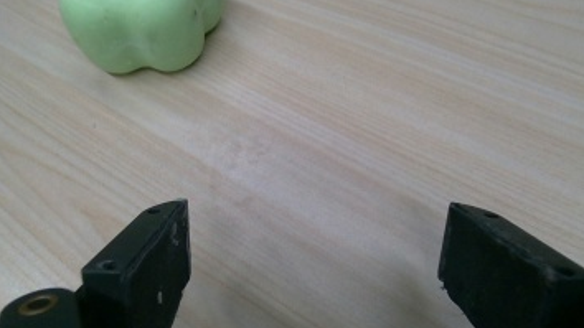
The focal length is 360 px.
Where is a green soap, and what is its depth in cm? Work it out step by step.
Position in the image: (136, 33)
Edges: (71, 35), (203, 35)
Apparent span = 203 - 71 = 132 px
Physical span ≈ 4.9 cm
Distance = focal length * physical span / apparent span = 360 * 4.9 / 132 = 13.4 cm
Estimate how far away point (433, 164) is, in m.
0.13
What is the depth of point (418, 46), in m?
0.15
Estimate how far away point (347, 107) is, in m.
0.14
